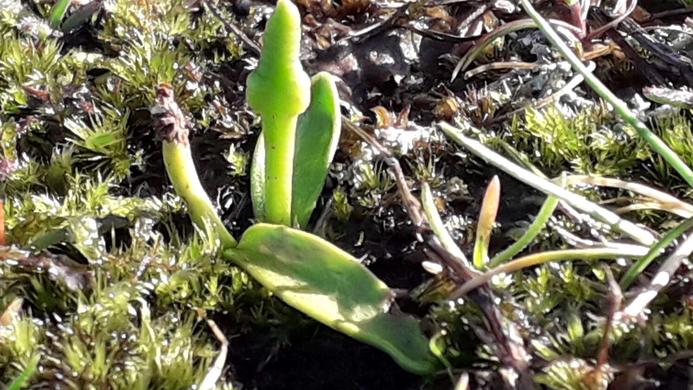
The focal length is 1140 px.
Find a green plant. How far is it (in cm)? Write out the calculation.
Location: (294, 200)
Opposite edges: (269, 21), (411, 370)
Apparent span = √((411 − 269)² + (370 − 21)²) = 377 px
Real span ≈ 3.2 cm
Depth = focal length × real span ÷ apparent span = 1140 × 3.2 ÷ 377 = 9.7 cm
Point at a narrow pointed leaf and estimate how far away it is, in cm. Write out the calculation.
Location: (332, 290)
Opposite edges: (245, 233), (435, 360)
Apparent span = √((435 − 245)² + (360 − 233)²) = 229 px
Real span ≈ 1.9 cm
Depth = focal length × real span ÷ apparent span = 1140 × 1.9 ÷ 229 = 9.5 cm
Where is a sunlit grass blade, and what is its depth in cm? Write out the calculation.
Location: (550, 187)
Opposite edges: (439, 126), (653, 241)
Apparent span = √((653 − 439)² + (241 − 126)²) = 243 px
Real span ≈ 2.0 cm
Depth = focal length × real span ÷ apparent span = 1140 × 2.0 ÷ 243 = 9.4 cm
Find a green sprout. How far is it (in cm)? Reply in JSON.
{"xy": [280, 107], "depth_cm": 9.8}
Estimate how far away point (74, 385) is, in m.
0.092
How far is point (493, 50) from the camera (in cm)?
11.9
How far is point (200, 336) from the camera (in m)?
0.097
